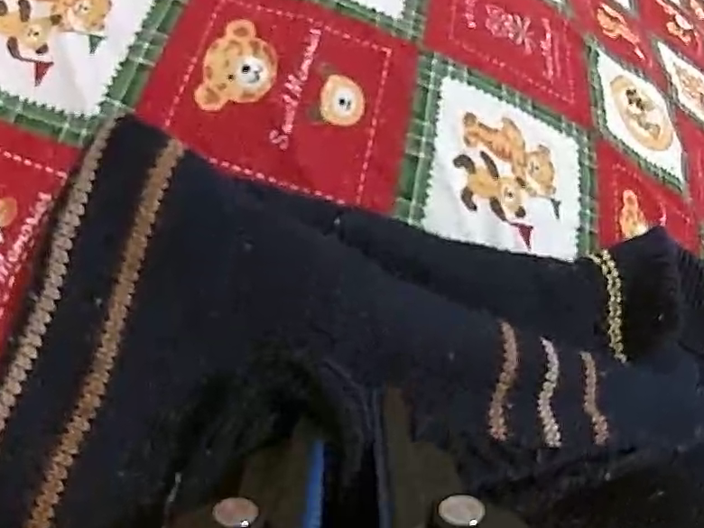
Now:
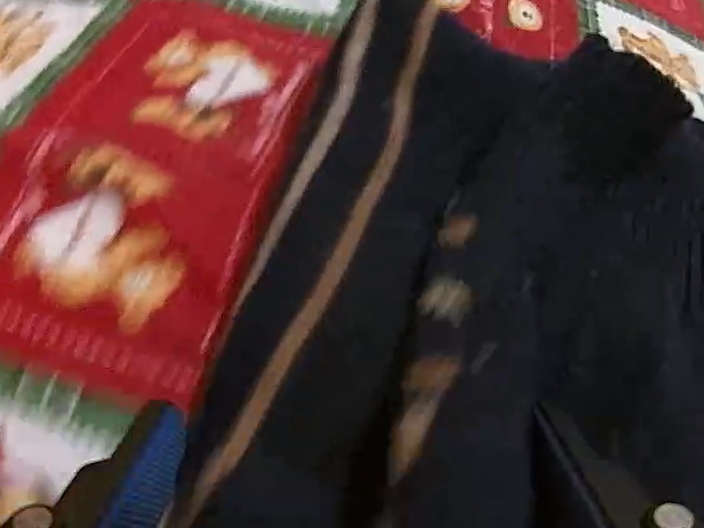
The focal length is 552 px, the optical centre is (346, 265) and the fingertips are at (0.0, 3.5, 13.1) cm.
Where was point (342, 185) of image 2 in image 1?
[38, 433]
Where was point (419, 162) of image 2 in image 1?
[140, 386]
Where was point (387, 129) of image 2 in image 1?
[98, 342]
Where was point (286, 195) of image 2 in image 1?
out of view
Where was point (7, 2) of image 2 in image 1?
out of view
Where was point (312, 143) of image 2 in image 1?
[12, 364]
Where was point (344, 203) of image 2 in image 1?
[41, 457]
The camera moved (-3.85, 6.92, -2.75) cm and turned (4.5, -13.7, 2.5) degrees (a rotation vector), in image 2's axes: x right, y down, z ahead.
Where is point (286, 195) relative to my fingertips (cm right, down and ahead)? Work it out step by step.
Same point in image 1: out of view, so can't triangulate
Depth by eye ≈ 14.2 cm
Right of the camera = (x - centre x) × depth / focal length = (286 - 346) × 14.2 / 552 = -1.5 cm
Down from the camera = (y - centre y) × depth / focal length = (195 - 265) × 14.2 / 552 = -1.8 cm
Offset = (right, down, depth) - fingertips = (-1.5, -1.8, 14.2) - (0.0, 3.5, 13.1) = (-1.5, -5.3, 1.1) cm
Would closing now pinch that exact spot? no
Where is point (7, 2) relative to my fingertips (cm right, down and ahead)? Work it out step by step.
Same point in image 1: out of view, so can't triangulate
Depth by eye ≈ 19.4 cm
Right of the camera ≈ -15.3 cm
Down from the camera ≈ -11.9 cm
Offset = (right, down, depth) - fingertips = (-15.3, -11.9, 19.4) - (0.0, 3.5, 13.1) = (-15.3, -15.4, 6.3) cm
Would closing now pinch that exact spot? no
